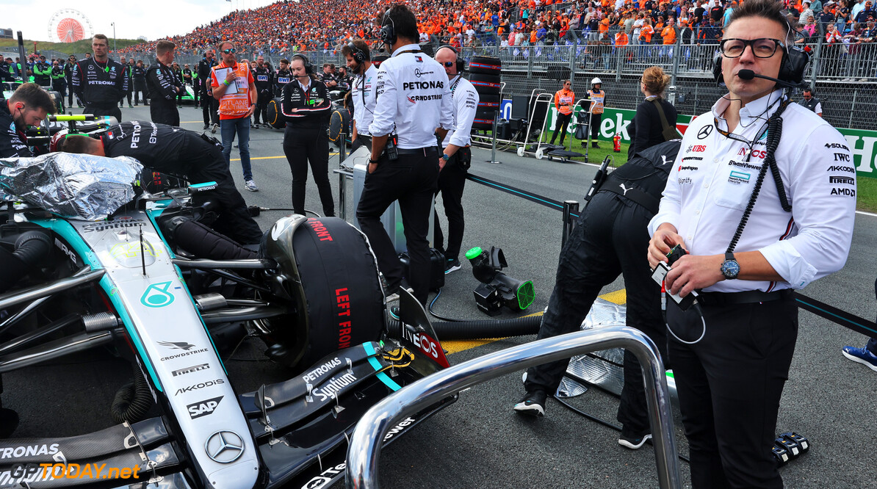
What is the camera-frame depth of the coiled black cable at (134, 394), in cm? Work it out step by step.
Edge pixels: (144, 376), (116, 422)
Actual size across the view ≈ 22.3 cm
Apparent size = √((144 − 116)² + (422 − 376)²) = 54 px
Focal length ≈ 610 px
Distance from the camera = focal length × actual size / apparent size = 610 × 22.3 / 54 = 251.9 cm
